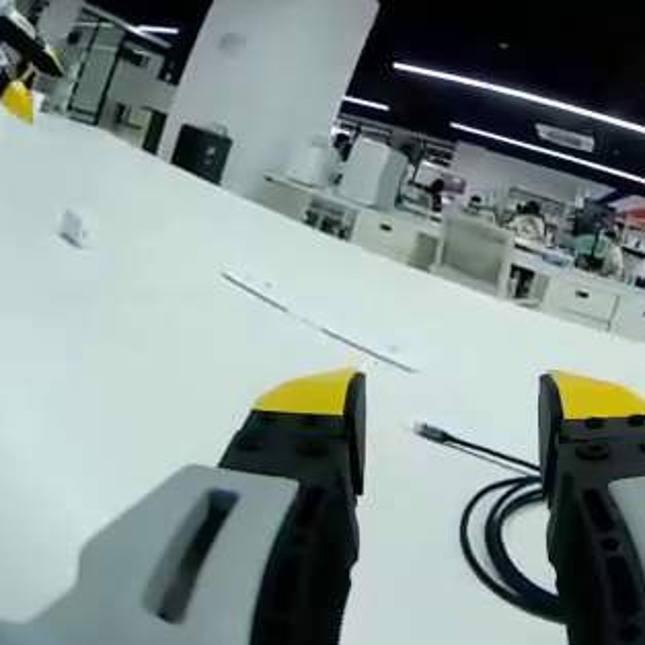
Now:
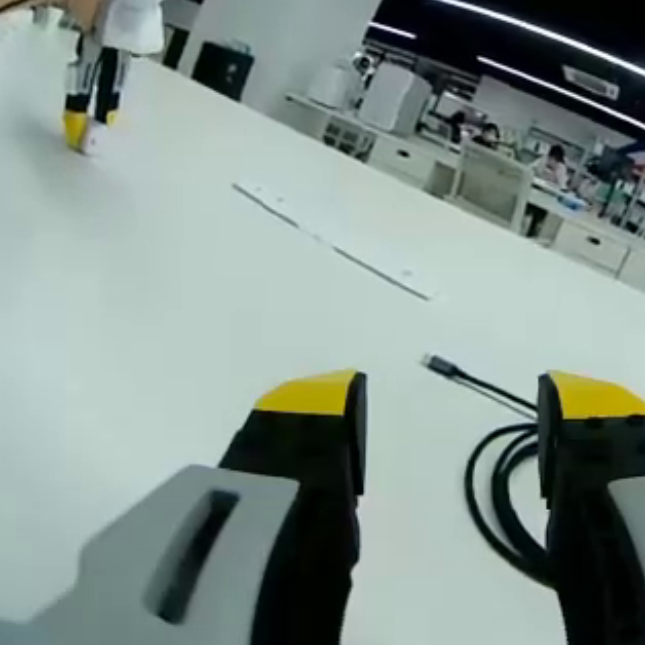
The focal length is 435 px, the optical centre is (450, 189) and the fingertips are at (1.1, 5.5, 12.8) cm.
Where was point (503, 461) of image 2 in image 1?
[496, 510]
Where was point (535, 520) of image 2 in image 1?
[531, 561]
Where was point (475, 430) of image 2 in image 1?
[468, 487]
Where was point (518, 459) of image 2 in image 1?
[512, 507]
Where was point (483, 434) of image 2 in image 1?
[476, 490]
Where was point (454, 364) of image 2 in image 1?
[445, 430]
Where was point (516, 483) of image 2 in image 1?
[510, 530]
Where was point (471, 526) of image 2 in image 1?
[467, 570]
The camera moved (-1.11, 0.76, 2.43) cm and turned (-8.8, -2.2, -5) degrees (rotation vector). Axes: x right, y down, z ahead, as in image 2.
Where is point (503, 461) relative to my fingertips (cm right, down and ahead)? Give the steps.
Same point in image 1: (496, 510)
Lens distortion: too large to triangulate
Depth ≈ 23.0 cm
Right of the camera ≈ 3.3 cm
Down from the camera ≈ 16.9 cm
Offset = (right, down, depth) - fingertips = (3.3, 16.9, 23.0) - (1.1, 5.5, 12.8) = (2.2, 11.4, 10.2) cm
Would the fingertips close on that exact spot? no
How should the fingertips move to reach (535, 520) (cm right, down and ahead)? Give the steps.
Same point in image 1: (531, 561)
Lens distortion: too large to triangulate
Depth ≈ 18.7 cm
Right of the camera ≈ 4.7 cm
Down from the camera ≈ 18.5 cm
Offset = (right, down, depth) - fingertips = (4.7, 18.5, 18.7) - (1.1, 5.5, 12.8) = (3.6, 13.0, 5.9) cm
Would the fingertips close on that exact spot? no
